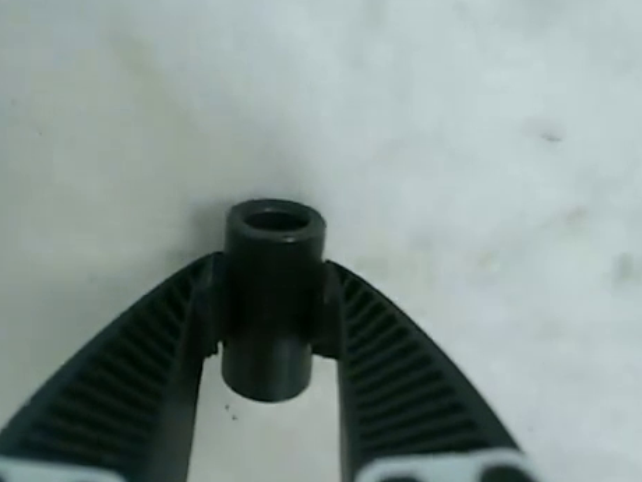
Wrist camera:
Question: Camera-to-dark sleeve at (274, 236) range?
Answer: 4.7 in.

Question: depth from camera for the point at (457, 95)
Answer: 5.0 in.

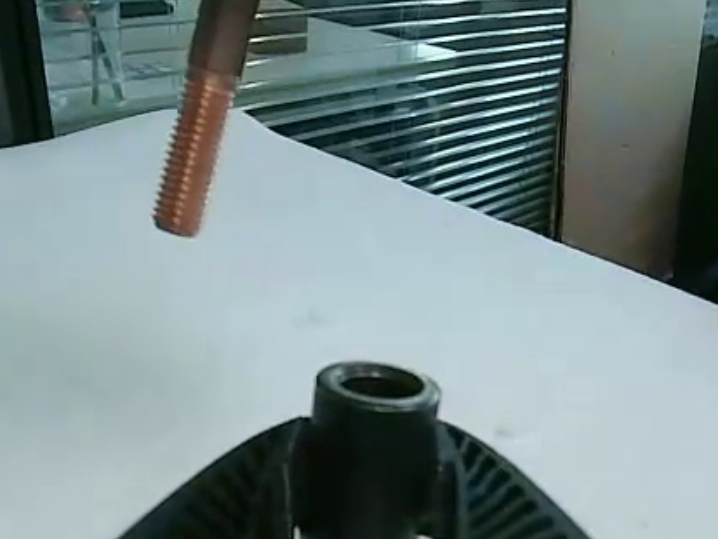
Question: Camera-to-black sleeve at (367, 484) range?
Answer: 4.7 in.

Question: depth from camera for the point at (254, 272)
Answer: 19.0 in.

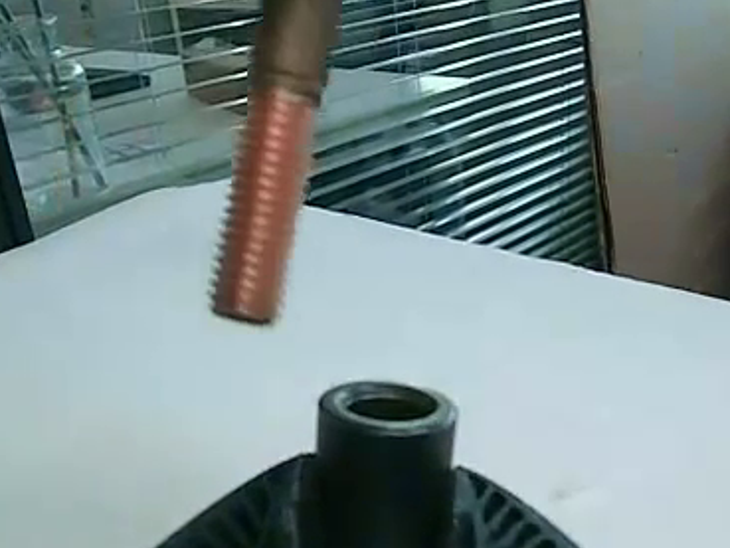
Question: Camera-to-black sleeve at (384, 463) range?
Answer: 4.7 in.

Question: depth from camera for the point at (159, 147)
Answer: 36.8 in.

